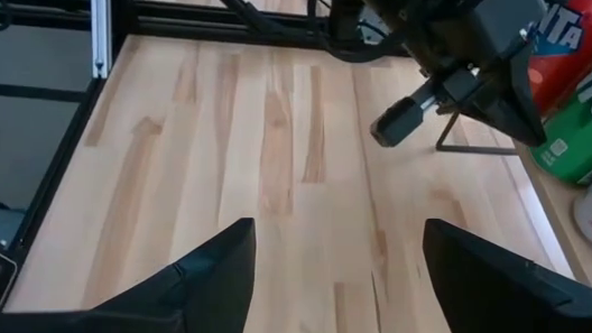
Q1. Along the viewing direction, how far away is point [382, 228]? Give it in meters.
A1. 0.436 m.

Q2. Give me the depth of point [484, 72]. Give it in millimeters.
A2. 261 mm.

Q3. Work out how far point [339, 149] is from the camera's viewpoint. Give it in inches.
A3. 19.9 in.

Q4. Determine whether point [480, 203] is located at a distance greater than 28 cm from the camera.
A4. Yes.

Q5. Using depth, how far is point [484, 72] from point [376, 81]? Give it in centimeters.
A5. 34.6 cm.

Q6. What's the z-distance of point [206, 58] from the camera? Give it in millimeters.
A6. 597 mm.

